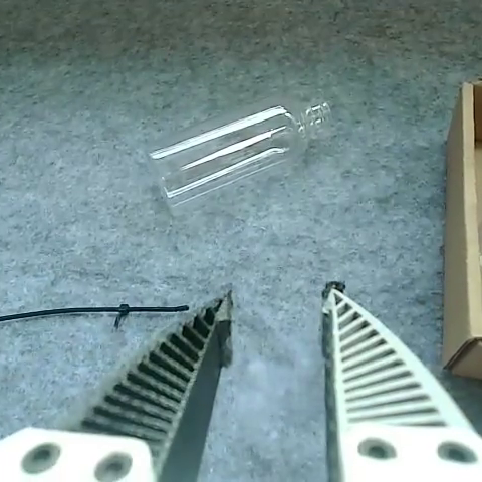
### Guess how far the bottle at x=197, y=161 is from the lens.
About 290 millimetres

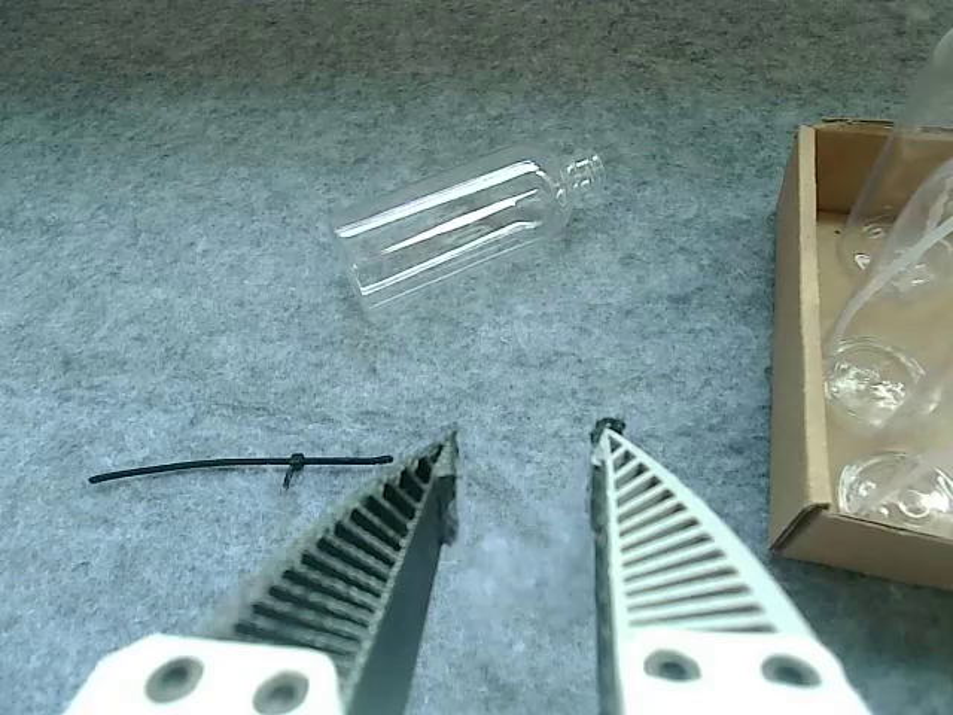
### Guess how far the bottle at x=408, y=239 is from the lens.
About 290 millimetres

